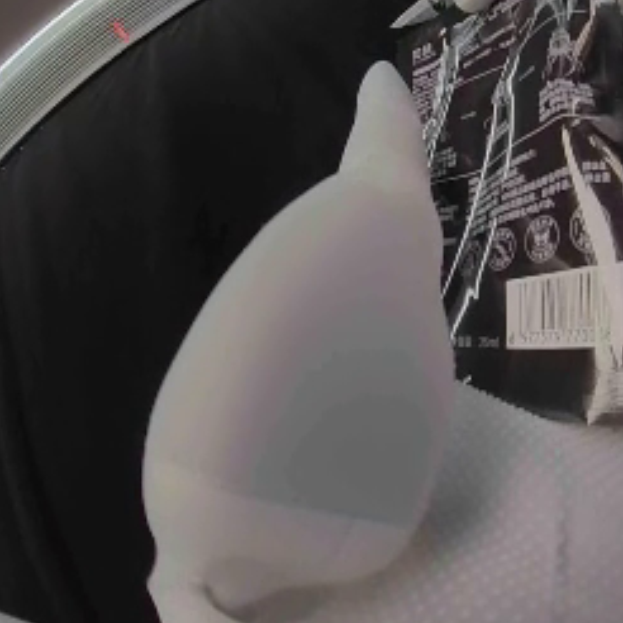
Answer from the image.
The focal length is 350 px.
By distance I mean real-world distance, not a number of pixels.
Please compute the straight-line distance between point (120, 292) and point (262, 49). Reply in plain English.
Point (120, 292) and point (262, 49) sit about 68.0 centimetres from each other.
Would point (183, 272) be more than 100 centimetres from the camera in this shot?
nope
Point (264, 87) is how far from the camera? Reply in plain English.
Judging by eye, point (264, 87) is 84.2 centimetres from the camera.
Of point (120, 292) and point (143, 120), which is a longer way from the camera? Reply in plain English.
Depth comparison of point (120, 292) and point (143, 120): the farther is point (143, 120).
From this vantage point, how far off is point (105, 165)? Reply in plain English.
Point (105, 165) appears at a camera distance of 83.8 centimetres.
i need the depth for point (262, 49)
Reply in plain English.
The range from the camera to point (262, 49) is 90.4 centimetres.
